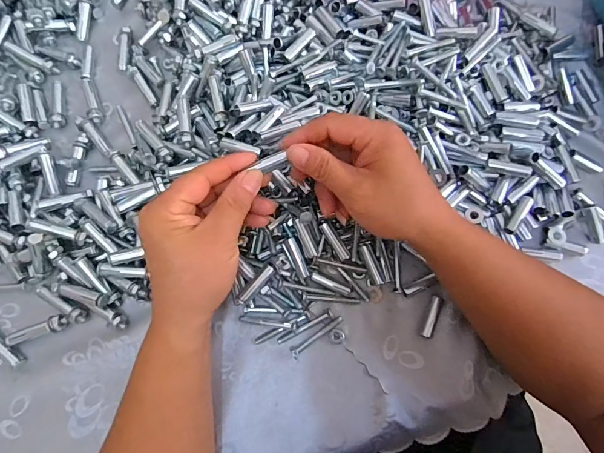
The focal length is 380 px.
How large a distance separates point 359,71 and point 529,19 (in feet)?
0.659

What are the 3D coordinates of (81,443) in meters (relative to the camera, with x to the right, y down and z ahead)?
(-0.192, 0.188, 0.335)

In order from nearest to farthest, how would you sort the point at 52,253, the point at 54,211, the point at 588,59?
the point at 52,253
the point at 54,211
the point at 588,59

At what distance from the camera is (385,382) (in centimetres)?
34.5

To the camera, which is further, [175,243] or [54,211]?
[54,211]

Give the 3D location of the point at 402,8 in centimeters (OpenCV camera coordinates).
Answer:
(10.5, -22.6, 40.1)

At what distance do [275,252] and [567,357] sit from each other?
9.68 inches

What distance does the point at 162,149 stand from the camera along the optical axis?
1.205 ft

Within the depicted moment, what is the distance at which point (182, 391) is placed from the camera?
27.7cm

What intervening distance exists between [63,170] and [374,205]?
1.029 ft

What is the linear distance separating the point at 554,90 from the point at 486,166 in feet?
0.423

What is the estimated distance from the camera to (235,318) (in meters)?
0.360

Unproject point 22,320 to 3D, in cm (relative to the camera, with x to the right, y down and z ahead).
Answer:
(-26.0, 8.7, 35.7)

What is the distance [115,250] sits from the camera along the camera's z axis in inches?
14.10

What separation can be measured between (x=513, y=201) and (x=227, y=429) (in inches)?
13.25

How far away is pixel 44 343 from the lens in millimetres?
352

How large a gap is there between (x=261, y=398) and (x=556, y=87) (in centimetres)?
43.3

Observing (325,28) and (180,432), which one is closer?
(180,432)

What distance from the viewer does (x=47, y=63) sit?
0.416 meters

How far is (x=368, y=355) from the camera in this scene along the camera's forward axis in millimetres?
350

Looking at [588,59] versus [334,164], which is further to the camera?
[588,59]

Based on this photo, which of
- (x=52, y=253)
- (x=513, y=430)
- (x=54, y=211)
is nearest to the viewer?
(x=52, y=253)

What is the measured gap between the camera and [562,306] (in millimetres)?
286
